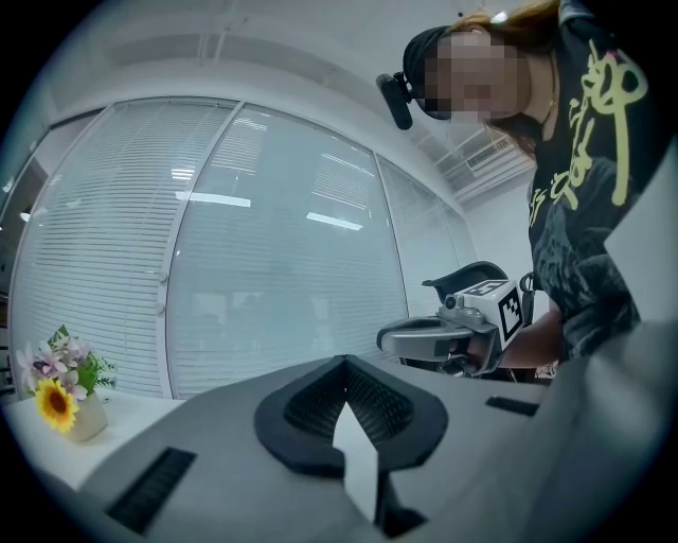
- Tell me which of the surface at (343,329) and the surface at (318,188) sits nearer to the lens.
= surface at (343,329)
- depth check: the surface at (478,190) beyond the surface at (272,223)? Reply YES or NO.
= YES
- Looking at this photo, what's the depth of the surface at (270,244)? I need it in inches. Roughly is fine. Digits only.
= 23
- Would you say the surface at (318,330) is behind the surface at (421,270), depth-wise, from the camera's view? Reply YES or NO.
= NO
- Between the surface at (272,223) and the surface at (421,270), how far is it? I need it in inches. Roughly is fine. Digits only.
= 38
- Any idea how far the surface at (318,188) is from the surface at (343,329)? I need it in inches. Roughly is fine. Digits only.
= 28
